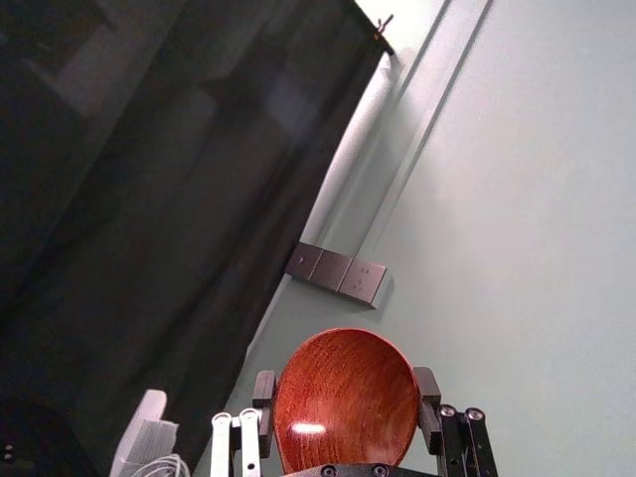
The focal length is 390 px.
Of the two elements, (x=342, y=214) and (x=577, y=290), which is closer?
(x=577, y=290)

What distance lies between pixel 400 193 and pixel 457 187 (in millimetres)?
135

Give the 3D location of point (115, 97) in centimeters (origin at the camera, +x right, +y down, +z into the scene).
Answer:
(-37.9, -26.7, 73.1)

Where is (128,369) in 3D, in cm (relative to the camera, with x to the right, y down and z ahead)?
(-40.8, 28.1, 84.0)

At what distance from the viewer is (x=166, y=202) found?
2.720ft

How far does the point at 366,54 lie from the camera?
42.79 inches

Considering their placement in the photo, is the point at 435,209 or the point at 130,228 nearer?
the point at 130,228

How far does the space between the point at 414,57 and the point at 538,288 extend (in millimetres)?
752

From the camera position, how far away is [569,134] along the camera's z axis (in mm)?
793

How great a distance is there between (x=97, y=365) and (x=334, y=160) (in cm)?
75.1

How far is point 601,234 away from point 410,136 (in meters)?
0.49

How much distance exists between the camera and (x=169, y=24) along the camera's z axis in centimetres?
76.6

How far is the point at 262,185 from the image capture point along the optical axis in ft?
3.11

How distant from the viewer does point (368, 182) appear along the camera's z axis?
3.344 feet

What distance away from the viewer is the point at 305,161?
1.02 m

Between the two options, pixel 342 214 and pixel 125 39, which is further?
pixel 342 214

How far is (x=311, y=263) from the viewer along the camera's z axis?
93.7 centimetres
